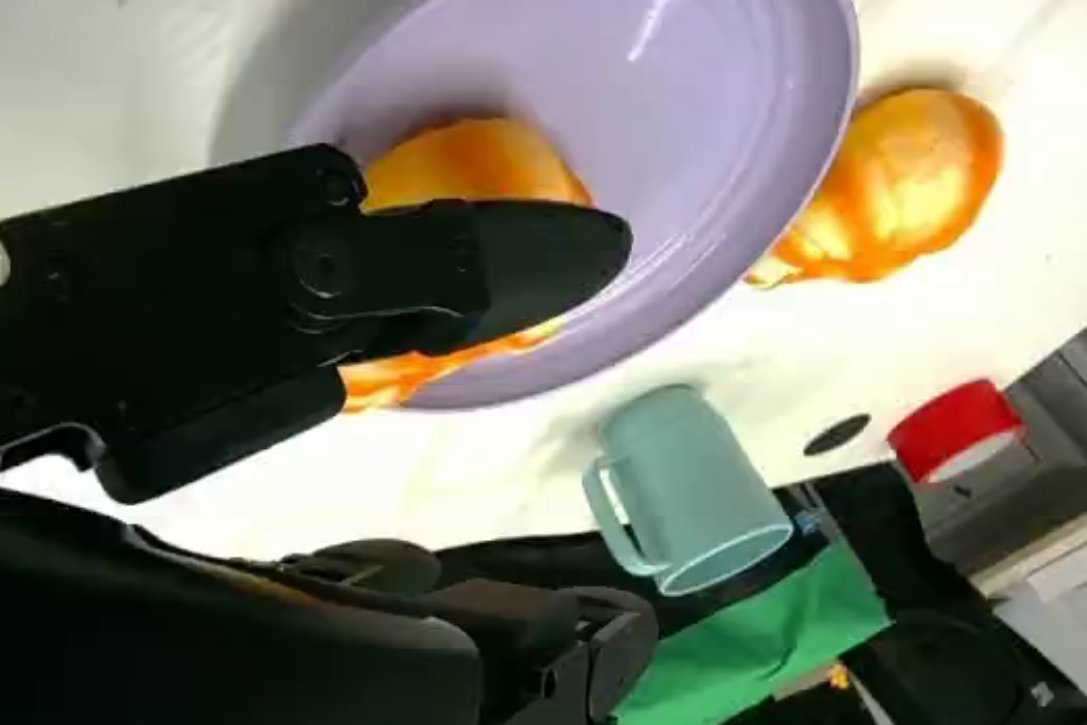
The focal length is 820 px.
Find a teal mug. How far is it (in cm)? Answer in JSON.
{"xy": [702, 512], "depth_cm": 41.4}
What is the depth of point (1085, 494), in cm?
143.7
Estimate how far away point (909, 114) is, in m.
0.286
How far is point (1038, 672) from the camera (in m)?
1.191
